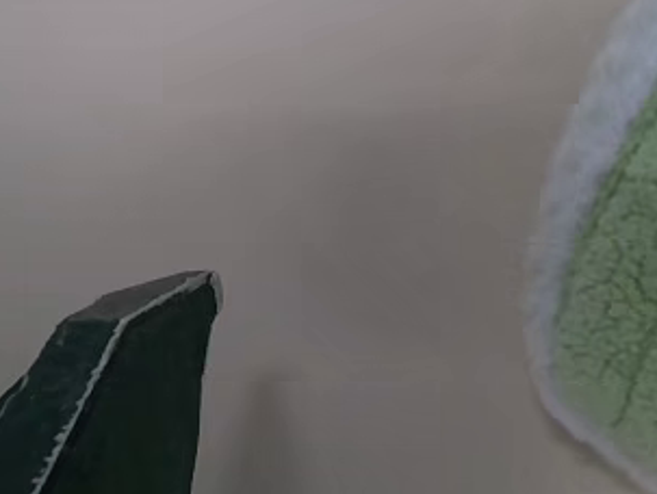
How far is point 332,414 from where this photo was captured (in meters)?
0.118

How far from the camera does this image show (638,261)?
0.354 ft

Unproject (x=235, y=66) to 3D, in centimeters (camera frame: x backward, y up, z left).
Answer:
(-13.6, 2.8, 1.4)

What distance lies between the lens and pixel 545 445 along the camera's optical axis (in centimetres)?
11.3

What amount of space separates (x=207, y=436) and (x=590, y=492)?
0.167 feet

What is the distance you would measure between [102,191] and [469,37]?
6.0 cm

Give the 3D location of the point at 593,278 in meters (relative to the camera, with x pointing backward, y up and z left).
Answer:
(-0.110, -0.004, -0.035)

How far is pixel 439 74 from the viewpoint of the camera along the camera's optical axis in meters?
0.132

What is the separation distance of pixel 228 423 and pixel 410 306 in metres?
0.029

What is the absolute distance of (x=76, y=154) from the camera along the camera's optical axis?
0.131 meters

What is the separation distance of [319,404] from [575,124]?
0.052m

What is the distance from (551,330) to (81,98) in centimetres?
7.8

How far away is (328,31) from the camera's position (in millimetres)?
137

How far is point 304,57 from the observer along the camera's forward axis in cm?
13.6

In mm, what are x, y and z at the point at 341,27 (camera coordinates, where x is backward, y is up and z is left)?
(-137, 35, -2)

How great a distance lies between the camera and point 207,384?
0.389 feet

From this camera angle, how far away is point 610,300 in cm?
10.9
